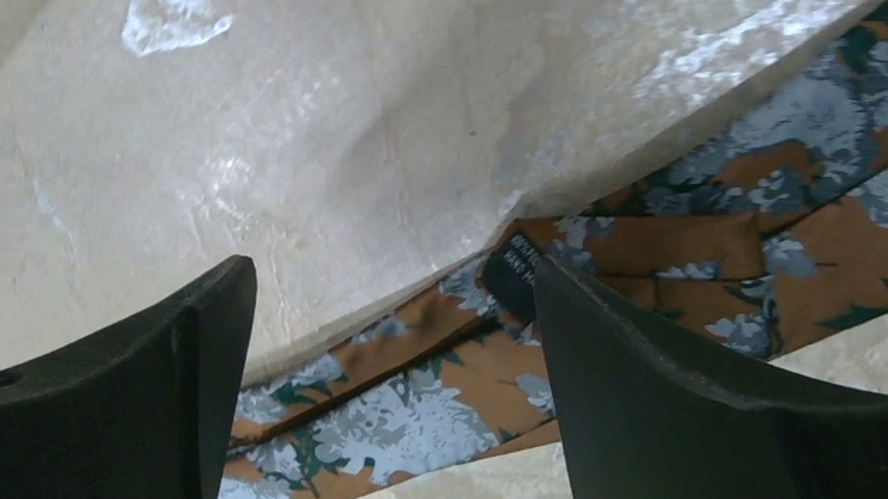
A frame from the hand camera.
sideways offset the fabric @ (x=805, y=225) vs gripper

Around 9.9 cm right.

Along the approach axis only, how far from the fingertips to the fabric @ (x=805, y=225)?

Close to 0.5 cm.

